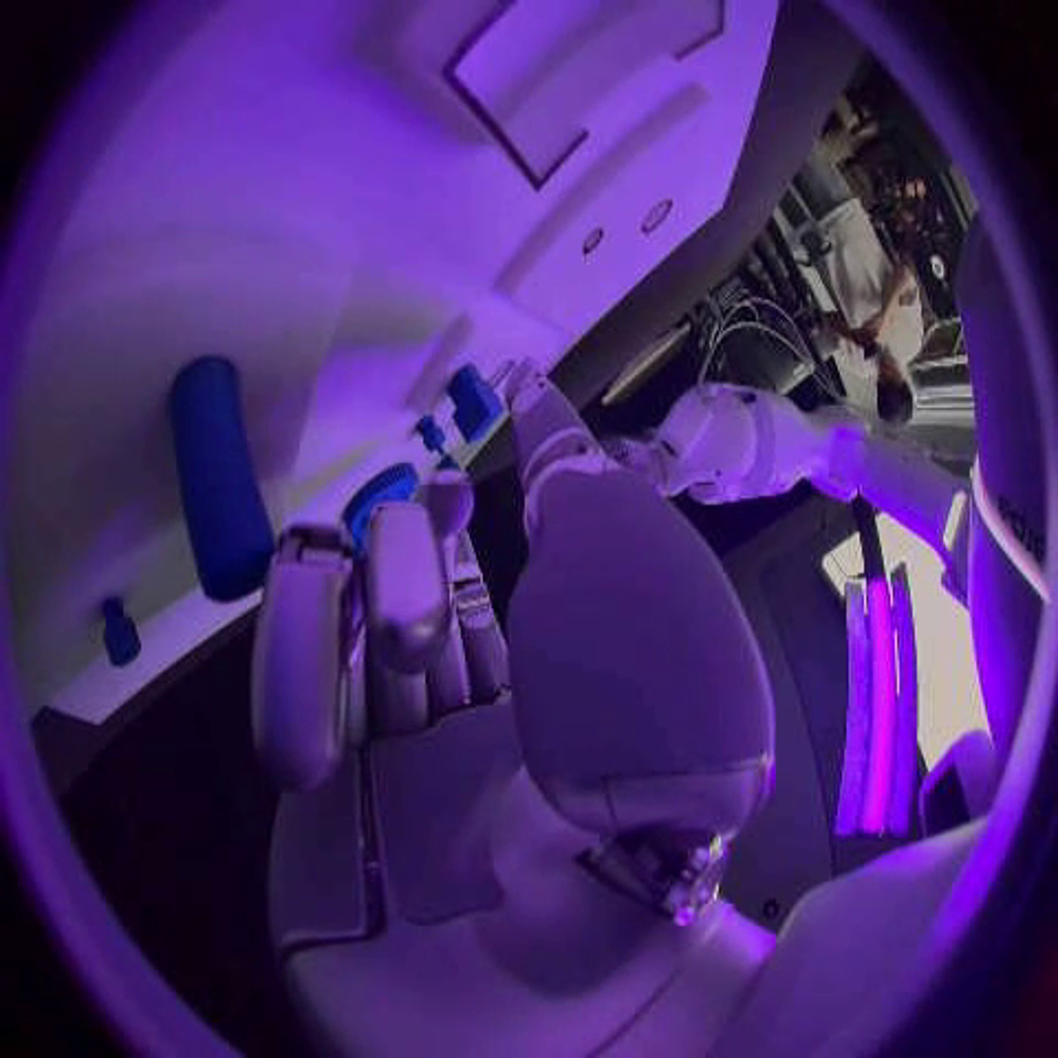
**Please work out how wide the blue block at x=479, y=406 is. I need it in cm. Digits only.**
2.1

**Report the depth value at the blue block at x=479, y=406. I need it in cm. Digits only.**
13.5

